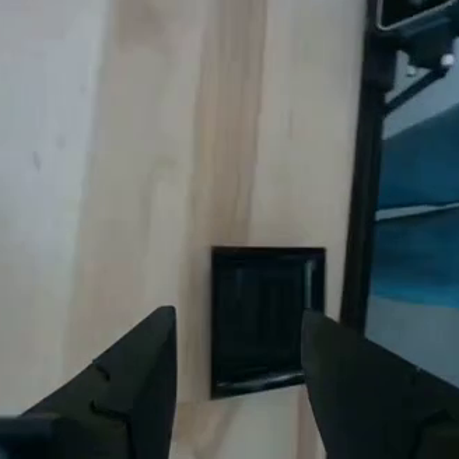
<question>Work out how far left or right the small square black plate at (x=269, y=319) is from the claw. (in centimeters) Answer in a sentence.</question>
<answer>The lateral offset of the small square black plate at (x=269, y=319) from the gripper fingertips is 1.8 centimetres right.</answer>
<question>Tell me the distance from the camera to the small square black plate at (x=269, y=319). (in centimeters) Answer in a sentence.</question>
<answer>The photo places the small square black plate at (x=269, y=319) at a depth of 20.1 centimetres.</answer>
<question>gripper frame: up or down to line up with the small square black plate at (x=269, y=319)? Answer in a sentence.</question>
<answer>In the gripper's frame, pointing straight at the small square black plate at (x=269, y=319) requires the gripper to move down.</answer>
